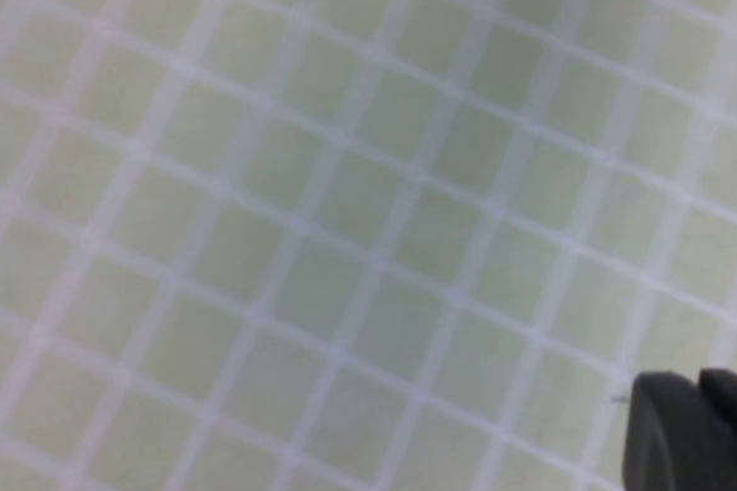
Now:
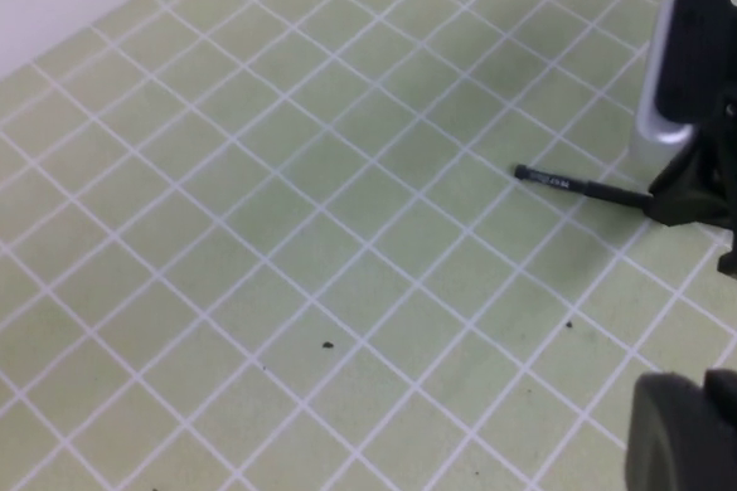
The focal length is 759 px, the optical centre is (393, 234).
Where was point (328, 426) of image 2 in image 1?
out of view
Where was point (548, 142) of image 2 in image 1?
[535, 142]
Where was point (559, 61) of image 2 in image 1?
[523, 13]
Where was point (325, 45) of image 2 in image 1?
[201, 55]
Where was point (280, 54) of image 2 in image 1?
[140, 83]
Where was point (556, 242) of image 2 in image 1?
[576, 286]
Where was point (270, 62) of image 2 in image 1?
[129, 99]
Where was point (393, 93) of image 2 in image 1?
[317, 112]
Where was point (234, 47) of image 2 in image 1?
[70, 85]
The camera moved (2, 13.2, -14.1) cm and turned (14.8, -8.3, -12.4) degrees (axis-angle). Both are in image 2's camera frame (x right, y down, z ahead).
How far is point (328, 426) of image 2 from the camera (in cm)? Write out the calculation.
Same point in image 1: out of view, so can't triangulate
Estimated depth ≈ 40.9 cm
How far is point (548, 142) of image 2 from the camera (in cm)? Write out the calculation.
Same point in image 1: (535, 142)
Lens distortion: small
Corrected for the turn = (535, 142) rotated by (-14.8, 8.3, 12.4) degrees = (650, 385)
Disparity in y = 385 - 142 = 243 px
Pixels from centre = 385 - 234 = 151 px
Depth = (focal length · move down - pixels from centre · move ahead) / disparity = (759 · 13.2 - 151 · (-14.1)) / 243 = (10018.8 - (-2129.1)) / 243 = 12147.9 / 243 = 50.0 cm
